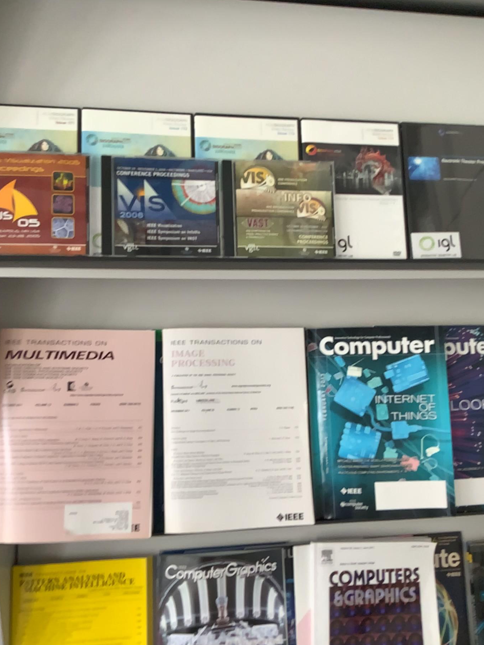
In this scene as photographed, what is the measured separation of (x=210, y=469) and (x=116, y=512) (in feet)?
0.44

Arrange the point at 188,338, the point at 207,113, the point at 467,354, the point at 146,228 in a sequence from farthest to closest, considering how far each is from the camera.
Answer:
1. the point at 467,354
2. the point at 188,338
3. the point at 207,113
4. the point at 146,228

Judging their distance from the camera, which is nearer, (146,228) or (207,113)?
(146,228)

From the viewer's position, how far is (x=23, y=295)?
2.64 ft

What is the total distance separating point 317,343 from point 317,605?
432mm

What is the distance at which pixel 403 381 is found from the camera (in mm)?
832

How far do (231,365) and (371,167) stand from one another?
0.33 meters

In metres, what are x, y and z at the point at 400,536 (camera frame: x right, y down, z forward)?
(0.27, 0.36, 0.96)

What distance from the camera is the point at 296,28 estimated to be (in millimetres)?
770

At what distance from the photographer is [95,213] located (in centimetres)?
68

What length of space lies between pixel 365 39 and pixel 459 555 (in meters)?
0.84

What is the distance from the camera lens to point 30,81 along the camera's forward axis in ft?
2.32

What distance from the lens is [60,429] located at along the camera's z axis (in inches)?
29.9

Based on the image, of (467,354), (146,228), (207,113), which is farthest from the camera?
(467,354)

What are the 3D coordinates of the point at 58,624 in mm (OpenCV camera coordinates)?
(-279, 458, 865)

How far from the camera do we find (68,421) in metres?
0.76

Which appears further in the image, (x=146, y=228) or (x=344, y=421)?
(x=344, y=421)

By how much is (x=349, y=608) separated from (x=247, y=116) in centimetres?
77

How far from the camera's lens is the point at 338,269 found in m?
0.74

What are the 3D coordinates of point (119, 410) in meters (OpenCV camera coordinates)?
(-0.17, 0.12, 0.78)

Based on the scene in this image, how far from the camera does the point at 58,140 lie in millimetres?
682

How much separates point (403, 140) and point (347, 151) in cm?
8
